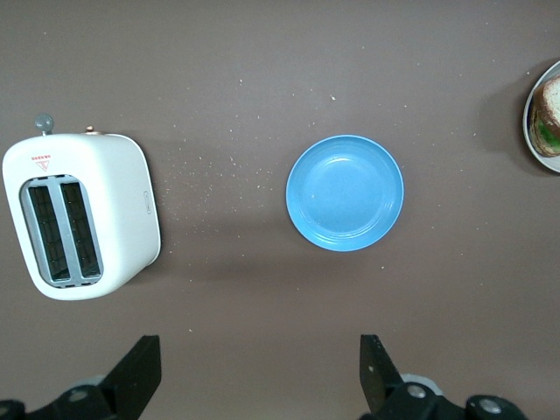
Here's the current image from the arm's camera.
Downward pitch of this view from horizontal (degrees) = 80
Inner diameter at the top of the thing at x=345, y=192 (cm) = 19
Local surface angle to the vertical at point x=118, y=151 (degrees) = 0
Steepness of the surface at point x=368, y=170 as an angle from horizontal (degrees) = 6
